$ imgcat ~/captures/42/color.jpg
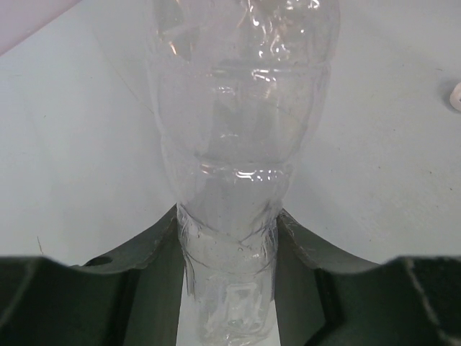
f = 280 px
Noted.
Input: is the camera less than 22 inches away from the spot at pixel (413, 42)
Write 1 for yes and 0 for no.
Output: 1
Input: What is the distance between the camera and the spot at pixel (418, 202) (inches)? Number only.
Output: 9.7
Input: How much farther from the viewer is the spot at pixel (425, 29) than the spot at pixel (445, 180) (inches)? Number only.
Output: 2.3
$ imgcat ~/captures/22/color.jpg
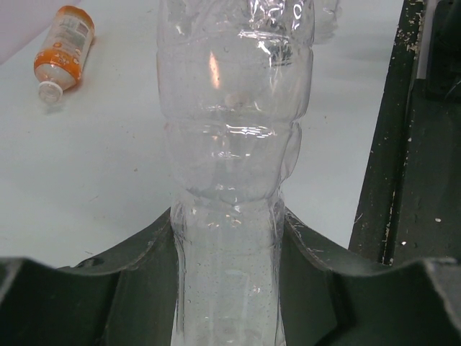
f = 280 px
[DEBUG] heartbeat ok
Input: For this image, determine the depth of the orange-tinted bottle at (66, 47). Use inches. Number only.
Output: 17.5
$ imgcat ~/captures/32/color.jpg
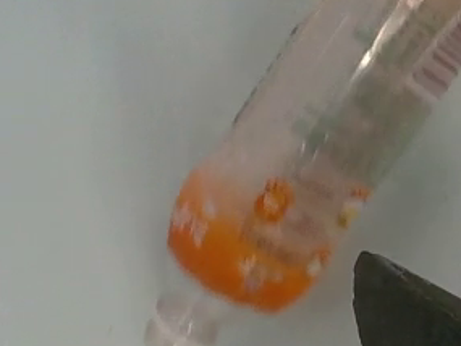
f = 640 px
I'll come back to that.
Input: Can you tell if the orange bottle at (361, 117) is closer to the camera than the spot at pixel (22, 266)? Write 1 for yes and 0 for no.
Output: 1
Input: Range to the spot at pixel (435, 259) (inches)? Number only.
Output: 10.0
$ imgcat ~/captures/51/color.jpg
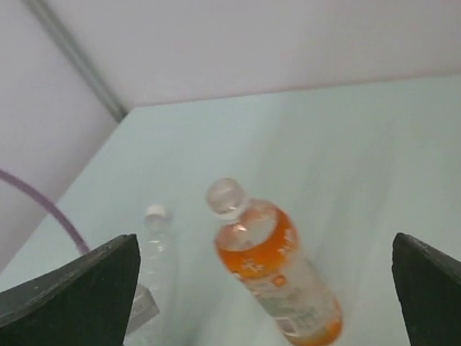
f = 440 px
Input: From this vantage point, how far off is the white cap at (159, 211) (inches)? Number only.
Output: 26.2
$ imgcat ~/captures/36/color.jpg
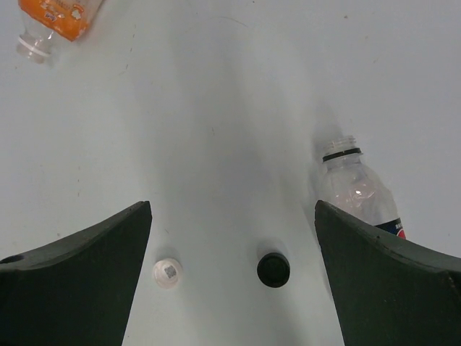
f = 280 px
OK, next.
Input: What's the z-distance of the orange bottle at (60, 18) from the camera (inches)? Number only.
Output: 11.4
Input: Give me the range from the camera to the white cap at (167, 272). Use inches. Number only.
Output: 11.7
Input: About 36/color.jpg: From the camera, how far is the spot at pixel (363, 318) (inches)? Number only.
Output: 3.6
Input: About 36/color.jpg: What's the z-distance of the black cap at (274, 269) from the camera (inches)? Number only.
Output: 10.2
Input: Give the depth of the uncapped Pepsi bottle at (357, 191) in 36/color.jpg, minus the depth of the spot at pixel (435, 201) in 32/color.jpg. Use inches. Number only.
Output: -2.1
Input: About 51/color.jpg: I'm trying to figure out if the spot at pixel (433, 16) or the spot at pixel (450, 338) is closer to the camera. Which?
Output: spot at pixel (450, 338)
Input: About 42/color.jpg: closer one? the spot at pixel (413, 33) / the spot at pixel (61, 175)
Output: spot at pixel (413, 33)
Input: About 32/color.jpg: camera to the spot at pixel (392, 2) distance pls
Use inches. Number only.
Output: 8.6
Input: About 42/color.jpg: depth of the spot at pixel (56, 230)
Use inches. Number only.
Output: 13.0
